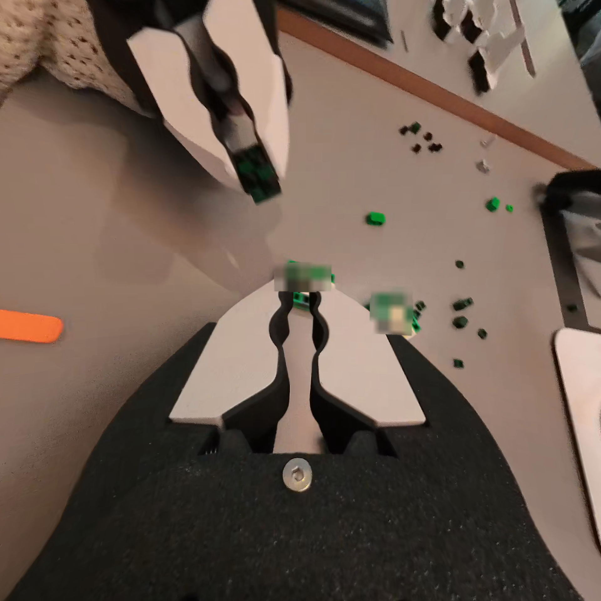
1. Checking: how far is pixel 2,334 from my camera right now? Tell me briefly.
In this image, the depth of pixel 2,334 is roughly 142 mm.
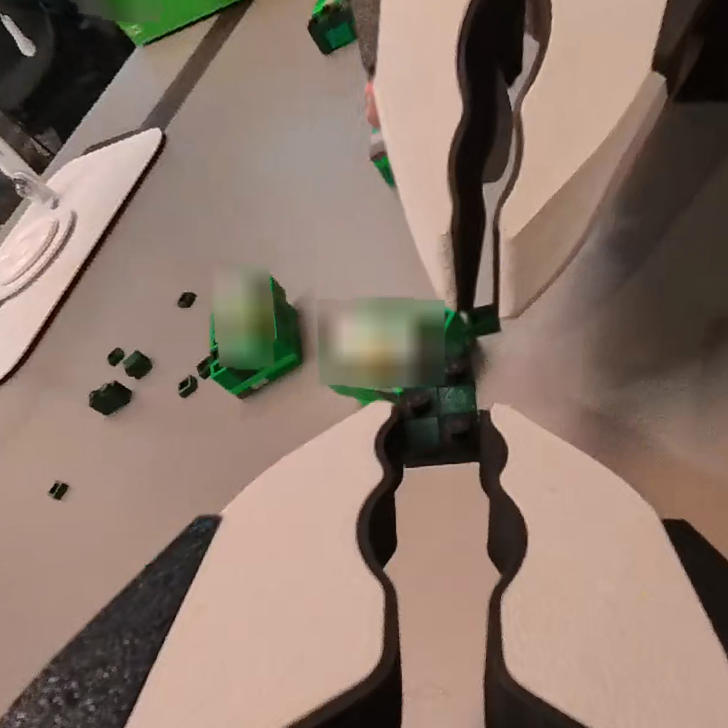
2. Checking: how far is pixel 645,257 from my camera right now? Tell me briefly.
In this image, the depth of pixel 645,257 is roughly 187 mm.
